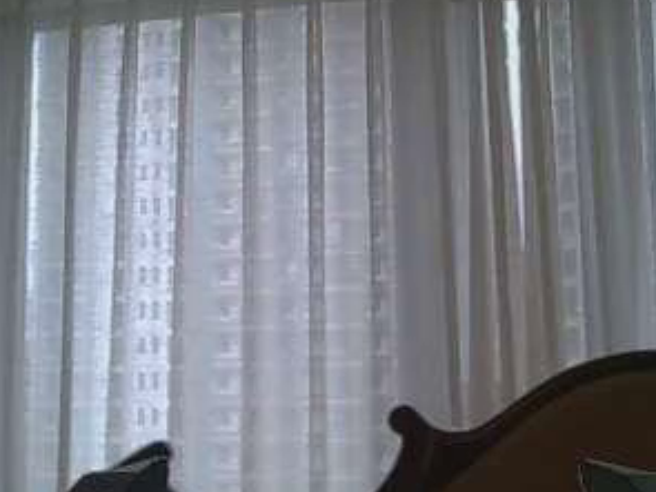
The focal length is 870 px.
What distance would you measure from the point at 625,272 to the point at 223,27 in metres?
1.353

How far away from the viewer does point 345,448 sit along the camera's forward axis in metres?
2.357

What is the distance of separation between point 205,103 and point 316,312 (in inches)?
27.93

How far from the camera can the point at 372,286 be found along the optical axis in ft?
7.900

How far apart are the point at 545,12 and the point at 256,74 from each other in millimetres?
841

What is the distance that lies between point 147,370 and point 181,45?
973mm

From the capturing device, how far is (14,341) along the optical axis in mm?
2607

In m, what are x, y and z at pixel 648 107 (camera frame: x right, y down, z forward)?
(0.865, -0.372, 2.349)

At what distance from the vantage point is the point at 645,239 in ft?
7.534

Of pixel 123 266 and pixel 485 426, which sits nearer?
pixel 485 426

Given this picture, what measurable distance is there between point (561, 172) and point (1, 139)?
1.697m

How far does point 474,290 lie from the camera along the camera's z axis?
92.73 inches

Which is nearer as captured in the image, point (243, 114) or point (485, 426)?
point (485, 426)

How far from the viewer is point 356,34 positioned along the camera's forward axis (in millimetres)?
2529

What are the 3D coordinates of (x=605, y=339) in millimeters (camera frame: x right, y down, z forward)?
(729, 245, 2267)

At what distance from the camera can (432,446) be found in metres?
1.747

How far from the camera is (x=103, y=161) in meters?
2.633

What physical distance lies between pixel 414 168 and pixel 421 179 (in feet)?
0.121

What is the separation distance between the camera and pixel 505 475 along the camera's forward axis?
5.465 feet

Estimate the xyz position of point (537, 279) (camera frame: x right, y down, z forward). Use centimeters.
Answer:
(56.1, 9.0, 232.7)

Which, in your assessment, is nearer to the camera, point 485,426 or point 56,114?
point 485,426
